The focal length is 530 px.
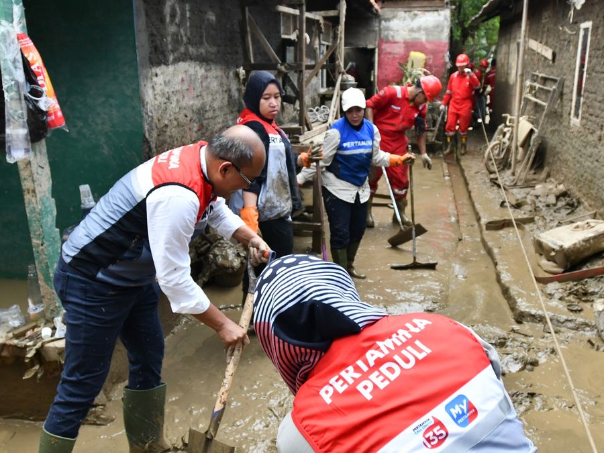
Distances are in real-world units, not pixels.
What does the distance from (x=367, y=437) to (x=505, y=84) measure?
14.2m

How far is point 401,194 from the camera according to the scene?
6921 mm

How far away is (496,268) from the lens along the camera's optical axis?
5317 mm

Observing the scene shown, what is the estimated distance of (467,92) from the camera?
11.0m

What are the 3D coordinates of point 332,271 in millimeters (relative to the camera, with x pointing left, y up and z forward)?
(-95, -139, 1650)

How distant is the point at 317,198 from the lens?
17.9 feet

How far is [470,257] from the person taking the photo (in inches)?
239

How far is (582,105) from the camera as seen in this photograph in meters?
7.12

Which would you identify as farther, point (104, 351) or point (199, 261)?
point (199, 261)

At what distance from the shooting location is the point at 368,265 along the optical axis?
5.90 meters

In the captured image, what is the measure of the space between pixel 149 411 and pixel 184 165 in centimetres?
146

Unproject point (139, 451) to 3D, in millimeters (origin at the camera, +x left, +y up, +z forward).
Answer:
(884, -1232, 2939)

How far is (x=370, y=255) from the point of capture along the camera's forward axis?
622 centimetres

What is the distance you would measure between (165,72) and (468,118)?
8195 mm

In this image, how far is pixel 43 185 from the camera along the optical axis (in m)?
3.18

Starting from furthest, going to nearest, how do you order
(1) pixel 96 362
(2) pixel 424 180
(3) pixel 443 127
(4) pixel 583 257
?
(3) pixel 443 127
(2) pixel 424 180
(4) pixel 583 257
(1) pixel 96 362

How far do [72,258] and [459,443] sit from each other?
5.87 feet

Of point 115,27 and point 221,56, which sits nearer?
point 115,27

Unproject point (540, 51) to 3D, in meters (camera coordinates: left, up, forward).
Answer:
(-4.39, 3.22, 9.70)

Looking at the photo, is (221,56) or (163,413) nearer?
(163,413)

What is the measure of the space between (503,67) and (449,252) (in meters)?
10.1

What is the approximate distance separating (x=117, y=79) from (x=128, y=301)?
2259 mm

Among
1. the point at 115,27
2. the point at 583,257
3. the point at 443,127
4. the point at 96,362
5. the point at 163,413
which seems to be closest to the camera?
the point at 96,362
